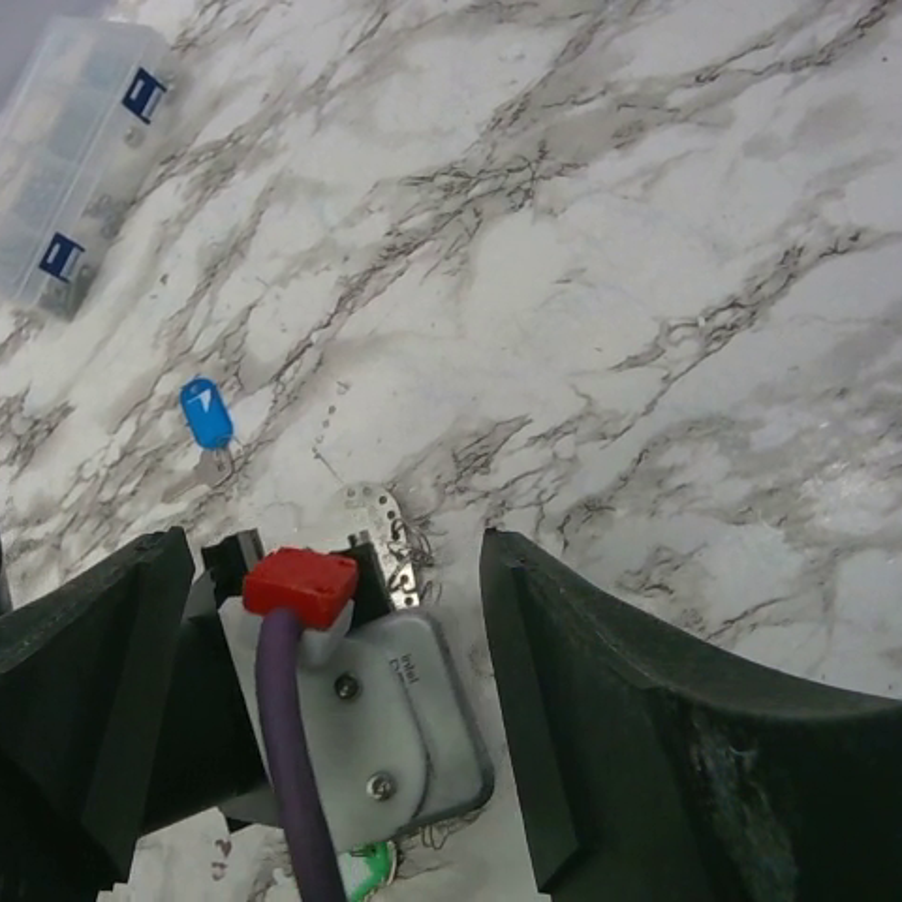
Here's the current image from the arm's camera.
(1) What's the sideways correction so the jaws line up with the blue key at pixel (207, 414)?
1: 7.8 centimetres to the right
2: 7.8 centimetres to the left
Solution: 2
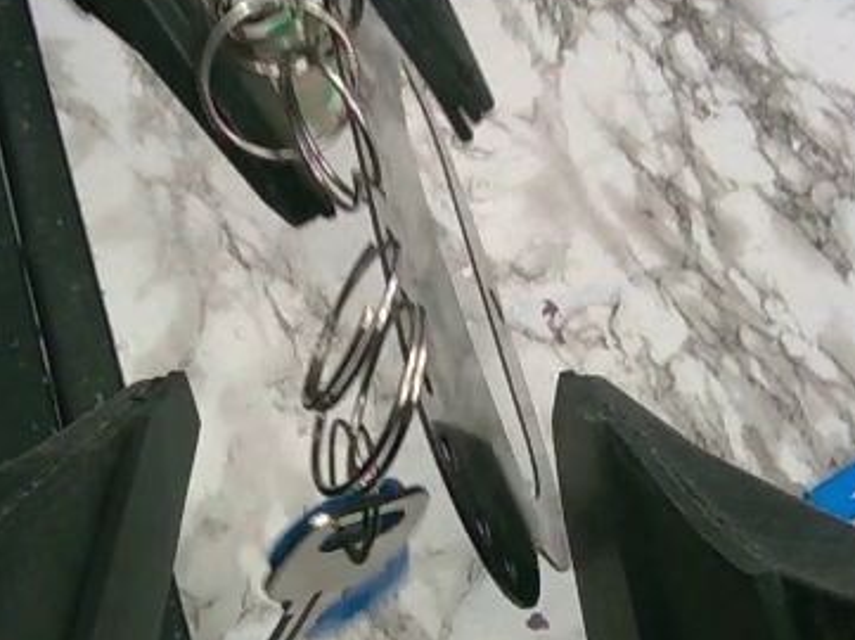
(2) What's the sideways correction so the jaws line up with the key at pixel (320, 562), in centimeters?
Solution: 0.6 centimetres to the left
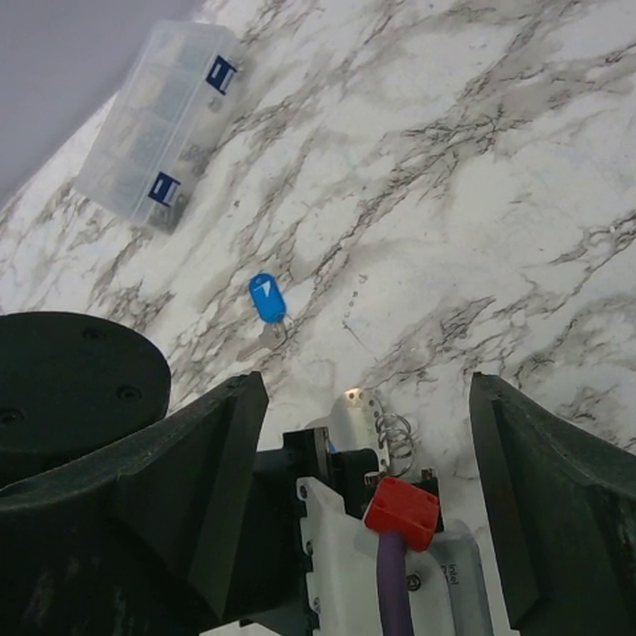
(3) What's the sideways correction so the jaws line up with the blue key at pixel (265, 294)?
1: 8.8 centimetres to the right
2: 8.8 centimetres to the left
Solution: 2
